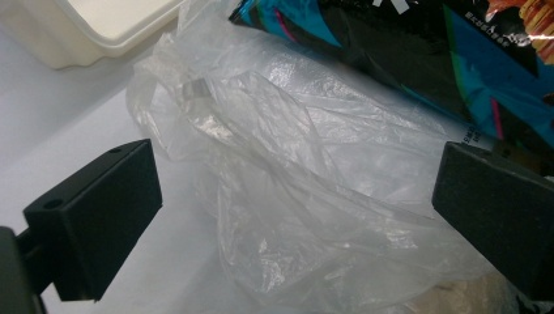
Estimate the true distance between the surface at (197, 216) and the chip bag at (405, 45).
Best guess: 13 cm.
Quick one: depth of the chip bag at (405, 45)?
Somewhere near 14 cm.
What distance is the surface at (465, 293) from the camera at?
About 10 cm.
Work out how far the surface at (190, 131) is from the camera's viewpoint.
About 17 cm.
Work out how far the surface at (533, 202) is from the camera's viewpoint.
Roughly 6 cm.
